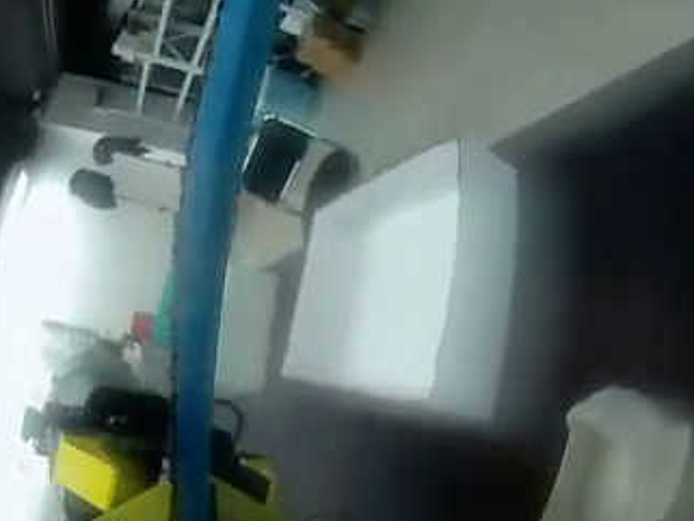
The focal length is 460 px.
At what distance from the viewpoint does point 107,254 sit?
405.1 cm

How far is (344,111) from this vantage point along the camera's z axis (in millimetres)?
3100

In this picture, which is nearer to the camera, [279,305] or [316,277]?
[316,277]

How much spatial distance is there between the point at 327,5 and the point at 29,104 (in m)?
3.453

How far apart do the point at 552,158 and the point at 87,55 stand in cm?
529.1

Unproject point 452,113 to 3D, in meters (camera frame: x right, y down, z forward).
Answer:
(0.518, -0.663, 1.995)

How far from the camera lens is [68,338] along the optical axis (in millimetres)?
1390

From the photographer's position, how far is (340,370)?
733 mm

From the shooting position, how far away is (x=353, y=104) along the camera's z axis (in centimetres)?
301.9

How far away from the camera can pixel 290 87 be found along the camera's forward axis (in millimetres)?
3552

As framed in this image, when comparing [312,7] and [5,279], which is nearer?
[312,7]

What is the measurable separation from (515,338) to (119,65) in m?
5.214

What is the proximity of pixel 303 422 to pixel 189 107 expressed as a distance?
4557 millimetres

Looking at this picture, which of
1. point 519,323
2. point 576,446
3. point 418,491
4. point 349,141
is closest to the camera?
point 576,446

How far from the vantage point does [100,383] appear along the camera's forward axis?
30.9 centimetres

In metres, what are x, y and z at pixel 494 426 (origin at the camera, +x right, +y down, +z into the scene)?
(0.167, 0.167, 0.451)

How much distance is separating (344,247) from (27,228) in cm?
434.0

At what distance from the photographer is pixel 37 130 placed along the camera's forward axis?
13.063 ft

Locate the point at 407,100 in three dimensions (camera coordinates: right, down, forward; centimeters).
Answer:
(37.1, -85.9, 238.6)

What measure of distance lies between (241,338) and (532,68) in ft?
4.802

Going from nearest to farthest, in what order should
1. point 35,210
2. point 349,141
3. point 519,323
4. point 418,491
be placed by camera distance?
point 519,323 → point 418,491 → point 349,141 → point 35,210

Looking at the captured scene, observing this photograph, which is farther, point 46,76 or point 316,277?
point 46,76

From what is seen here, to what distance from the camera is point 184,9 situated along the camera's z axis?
335.7 cm
